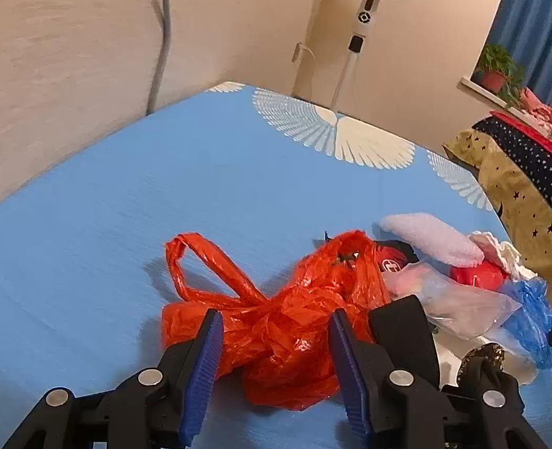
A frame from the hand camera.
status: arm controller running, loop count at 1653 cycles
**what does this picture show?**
a black gripper is reaching toward a crumpled red-orange plastic bag on a blue surface, with a pile of other items off to the right.

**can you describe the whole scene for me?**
a blue surface with pale fan-shaped patterns along its far edge fills most of the view, and a crumpled red-orange plastic bag sits near the dark gripper fingers. to the right there's a cluttered pile with clear and blue plastic and a few red, white and black items. behind it are a plain light wall and a potted plant on a ledge by a curtain.

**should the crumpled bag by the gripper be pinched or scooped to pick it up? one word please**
pinched

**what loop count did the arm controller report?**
the arm controller reported a loop count of 1653 cycles.

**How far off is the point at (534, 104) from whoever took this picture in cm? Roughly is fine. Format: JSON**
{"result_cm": 132}

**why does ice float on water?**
ice floats because water expands as it freezes, making ice less dense than liquid water.

